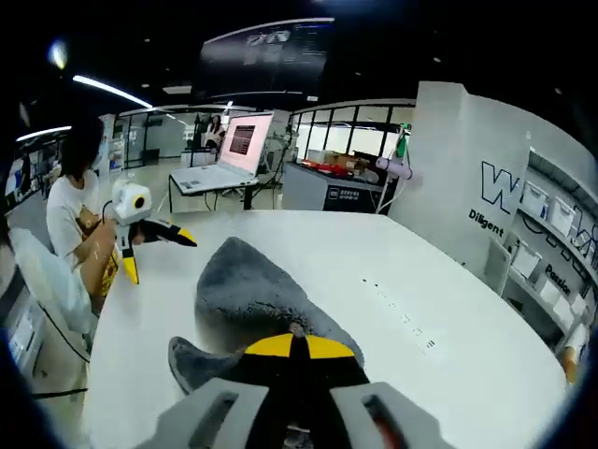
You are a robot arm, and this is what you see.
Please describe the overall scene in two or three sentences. The photo shows an indoor workspace with a dark ceiling, seen through a wide-angle lens. A grey, soft-looking cloth lies on a white table in front of a gripper with yellow and black parts, and another gripper-like device stands further back on the left. People are visible on the left and in the background, and a white wall bearing lettering stands on the right.
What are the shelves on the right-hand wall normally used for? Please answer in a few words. Storing or displaying items
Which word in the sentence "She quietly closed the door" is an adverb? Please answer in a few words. The word "quietly"
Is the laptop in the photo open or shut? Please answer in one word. Open
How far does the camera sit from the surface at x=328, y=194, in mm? 2210
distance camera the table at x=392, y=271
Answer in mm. 525
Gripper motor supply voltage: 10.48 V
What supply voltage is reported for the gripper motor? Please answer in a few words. 10.48 V
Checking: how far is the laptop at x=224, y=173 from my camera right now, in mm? 668
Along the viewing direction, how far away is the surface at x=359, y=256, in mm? 571
